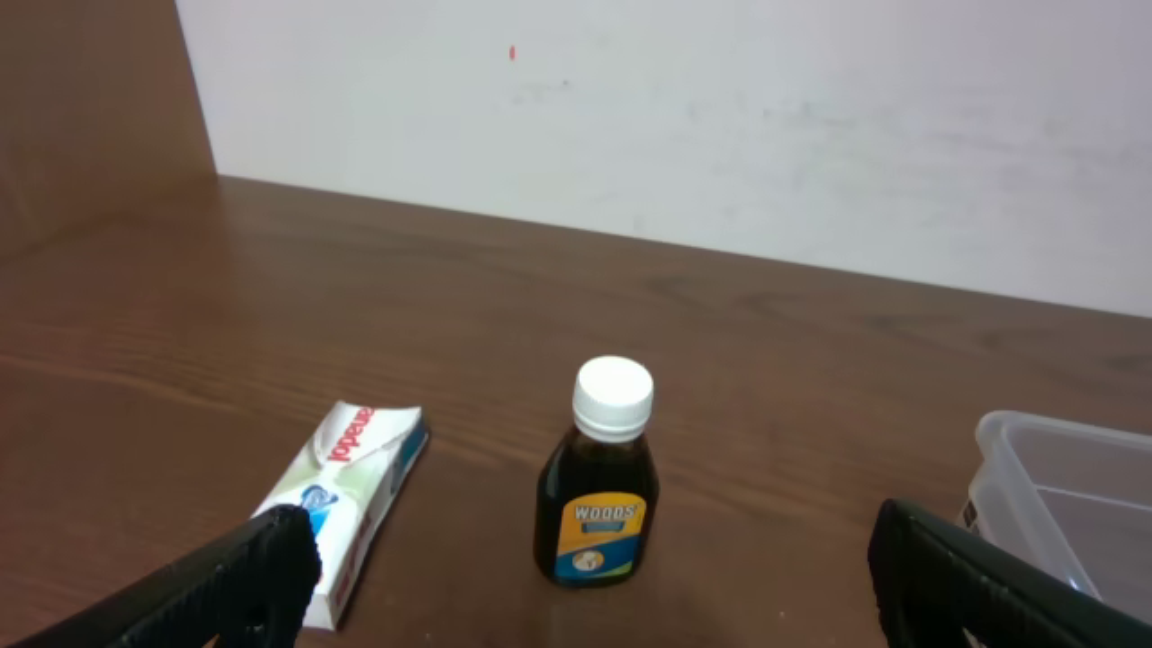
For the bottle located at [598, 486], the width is 4.6cm.
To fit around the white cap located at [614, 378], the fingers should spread 2.9cm.
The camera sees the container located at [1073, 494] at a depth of 24.7cm.
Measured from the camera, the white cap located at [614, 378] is 22.1cm away.
